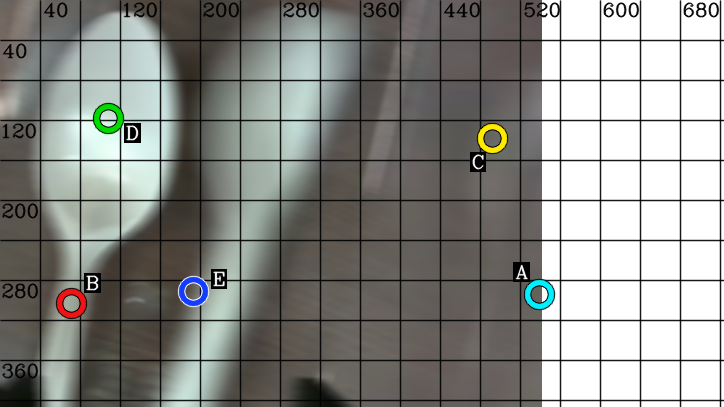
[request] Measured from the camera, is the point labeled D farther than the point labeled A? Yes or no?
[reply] No
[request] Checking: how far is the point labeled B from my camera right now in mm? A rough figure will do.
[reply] 160
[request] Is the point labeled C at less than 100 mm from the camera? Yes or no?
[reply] No
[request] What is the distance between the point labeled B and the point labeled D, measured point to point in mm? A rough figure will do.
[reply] 66
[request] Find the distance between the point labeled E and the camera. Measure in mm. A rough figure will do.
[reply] 165
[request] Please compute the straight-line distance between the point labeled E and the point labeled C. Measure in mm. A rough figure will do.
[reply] 97
